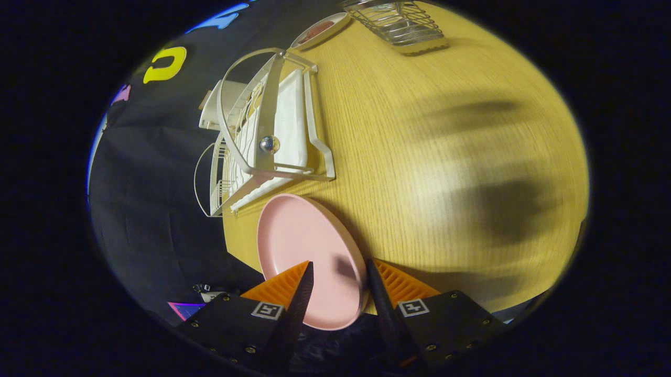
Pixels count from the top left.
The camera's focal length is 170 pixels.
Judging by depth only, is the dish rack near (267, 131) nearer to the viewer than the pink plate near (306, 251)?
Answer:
Yes
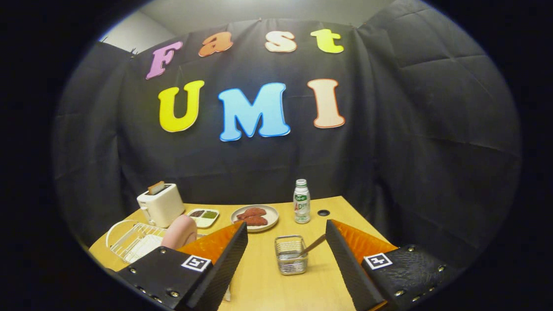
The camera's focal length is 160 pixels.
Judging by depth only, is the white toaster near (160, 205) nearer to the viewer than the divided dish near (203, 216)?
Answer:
Yes
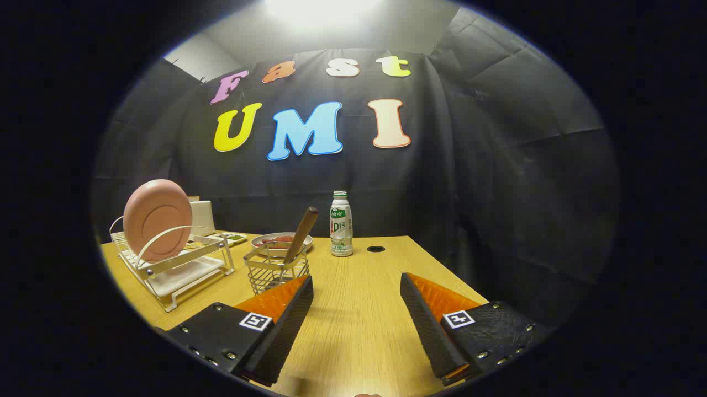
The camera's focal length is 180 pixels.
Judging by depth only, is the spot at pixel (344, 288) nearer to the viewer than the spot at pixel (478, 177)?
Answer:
Yes
